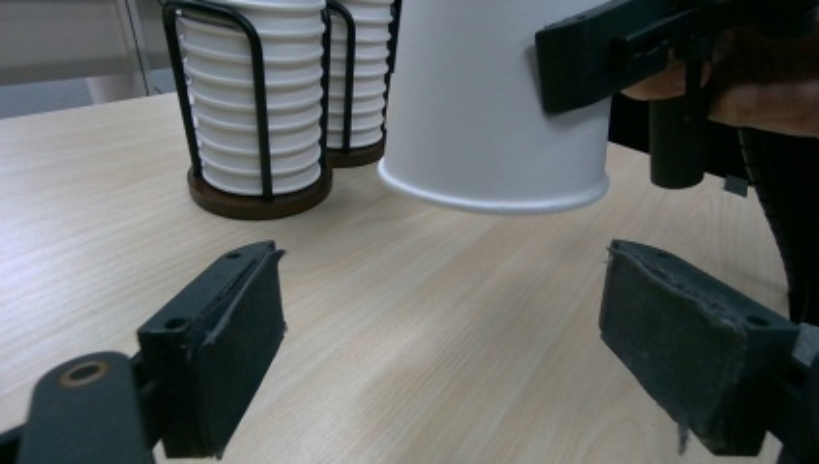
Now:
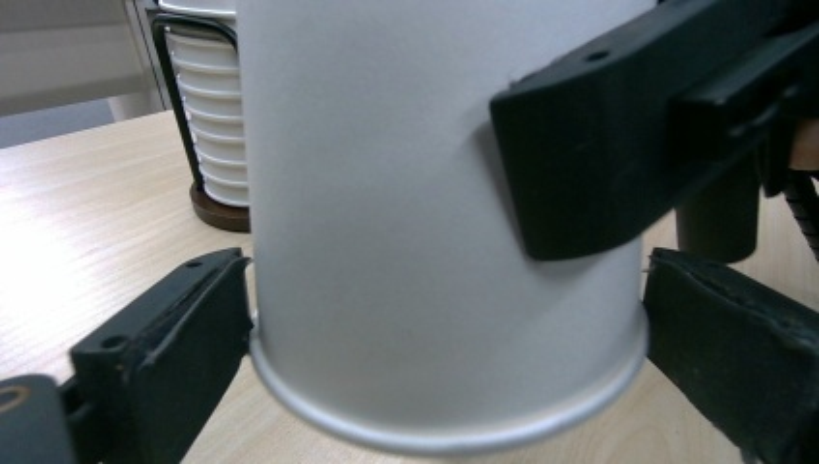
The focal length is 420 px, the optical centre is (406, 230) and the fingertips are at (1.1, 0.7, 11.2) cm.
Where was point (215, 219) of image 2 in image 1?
[212, 204]
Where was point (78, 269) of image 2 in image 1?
[71, 247]
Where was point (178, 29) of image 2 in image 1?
[190, 14]
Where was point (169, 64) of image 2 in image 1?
[176, 47]
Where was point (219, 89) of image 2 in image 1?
[226, 76]
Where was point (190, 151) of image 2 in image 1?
[190, 135]
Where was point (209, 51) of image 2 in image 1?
[220, 37]
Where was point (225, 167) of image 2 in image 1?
[225, 153]
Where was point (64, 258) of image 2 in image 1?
[57, 235]
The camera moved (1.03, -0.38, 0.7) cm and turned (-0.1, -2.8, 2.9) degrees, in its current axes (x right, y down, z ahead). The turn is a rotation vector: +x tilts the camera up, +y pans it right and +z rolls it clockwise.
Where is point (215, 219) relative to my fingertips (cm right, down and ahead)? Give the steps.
Match in image 1: (212, 204)
Lens distortion: small
With the camera's turn undone = (212, 204) rotated by (0.1, 2.8, -2.9) degrees = (235, 213)
Disparity in x = 235 - 215 = 20 px
Pixels from centre = 235 - 406 = -171 px
Depth = (focal length × move right - pixels from centre × move ahead) / disparity = (420 × 1.03 - (-171) × 0.7) / 20 = (432.6 - (-119.7)) / 20 = 552.3 / 20 = 27.6 cm
Right of the camera ≈ -12.7 cm
Down from the camera ≈ -0.8 cm
From the fingertips = (right, down, depth) - fingertips = (-12.7, -0.8, 27.6) - (1.1, 0.7, 11.2) = (-13.8, -1.5, 16.4) cm
Between the fingers? no
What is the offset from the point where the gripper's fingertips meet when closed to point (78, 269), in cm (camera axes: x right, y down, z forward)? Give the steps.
Match in image 1: (71, 247)
Lens distortion: small
With the camera's turn undone = (71, 247) rotated by (0.1, 2.8, -2.9) degrees = (105, 261)
Disparity in x = 105 - 78 = 27 px
Pixels from centre = 105 - 406 = -301 px
Depth = (focal length × move right - pixels from centre × move ahead) / disparity = (420 × 1.03 - (-301) × 0.7) / 27 = (432.6 - (-210.7)) / 27 = 643.3 / 27 = 23.8 cm
Right of the camera ≈ -18.9 cm
Down from the camera ≈ 2.2 cm
From the fingertips = (right, down, depth) - fingertips = (-18.9, 2.2, 23.8) - (1.1, 0.7, 11.2) = (-20.0, 1.5, 12.6) cm
Between the fingers? no
